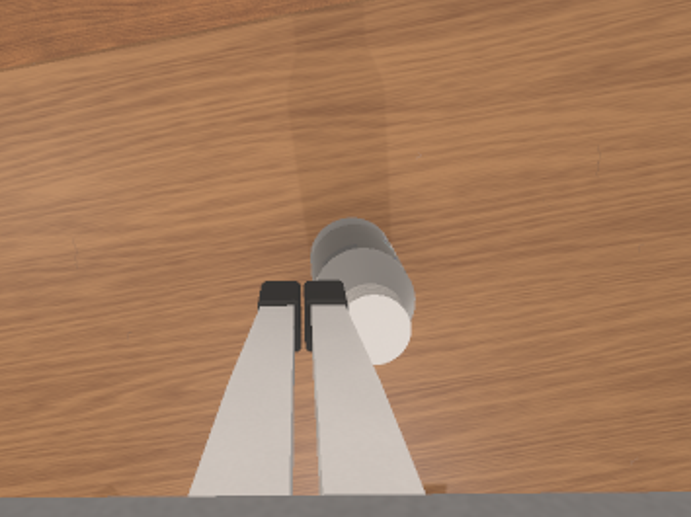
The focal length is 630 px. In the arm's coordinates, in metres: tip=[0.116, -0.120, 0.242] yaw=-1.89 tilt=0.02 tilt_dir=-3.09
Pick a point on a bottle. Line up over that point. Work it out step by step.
Bottle: at (367, 283)
Going straight down, the gripper lands at: (297, 176)
Gap right in the picture ≈ 0.028 m
Gap up in the picture ≈ -0.031 m
Picture right, in the arm's axes = (cos(yaw), sin(yaw)) = (cos(-1.89), sin(-1.89)) = (-0.314, -0.949)
Picture up, in the arm's axes = (-sin(yaw), cos(yaw)) = (0.949, -0.314)
Move = gap right × picture right + gap up × picture up = 0.028 × (-0.314, -0.949) + (-0.031) × (0.949, -0.314) = (-0.038, -0.017) m
New position = tip + move = (0.116, -0.120) + (-0.038, -0.017) = (0.078, -0.137) m
Distance to move = √((-0.038)² + (-0.017)²) = 0.042 m
Lined up before moving (within 0.02 m)? 0.042 ≥ 0.02, so no
